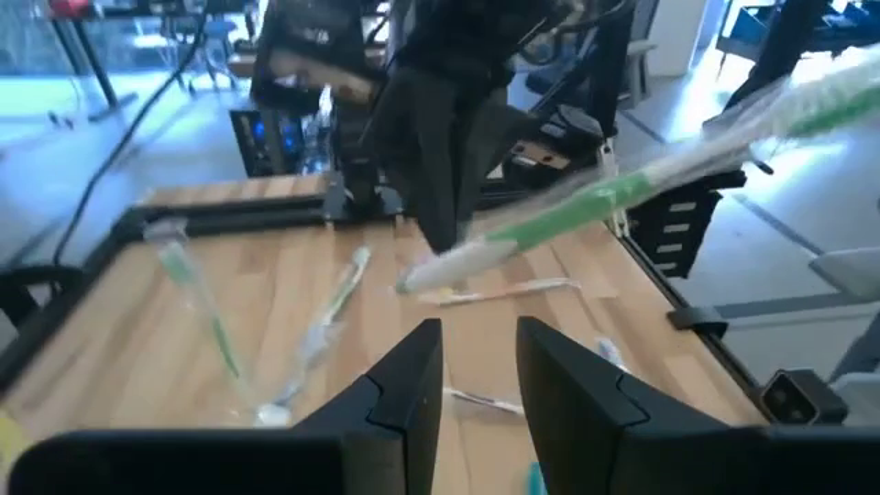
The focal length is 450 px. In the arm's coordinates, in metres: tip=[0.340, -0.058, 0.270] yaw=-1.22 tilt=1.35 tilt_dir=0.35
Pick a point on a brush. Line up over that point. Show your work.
Brush: at (620, 193)
Going straight down, the gripper lands: below the image
Gap right in the image ≈ 0.049 m
Gap up in the image ≈ 0.052 m
Image right, in the arm's axes = (cos(yaw), sin(yaw)) = (cos(-1.22), sin(-1.22)) = (0.344, -0.939)
Image up, in the arm's axes = (-sin(yaw), cos(yaw)) = (0.939, 0.344)
Move = gap right × image right + gap up × image up = 0.049 × (0.344, -0.939) + 0.052 × (0.939, 0.344) = (0.066, -0.028) m
Target = tip + move = (0.340, -0.058) + (0.066, -0.028) = (0.406, -0.086) m
Distance to move = √(0.066² + (-0.028)²) = 0.072 m
Lined up before the move (within 0.02 m)? 0.072 ≥ 0.02, so no
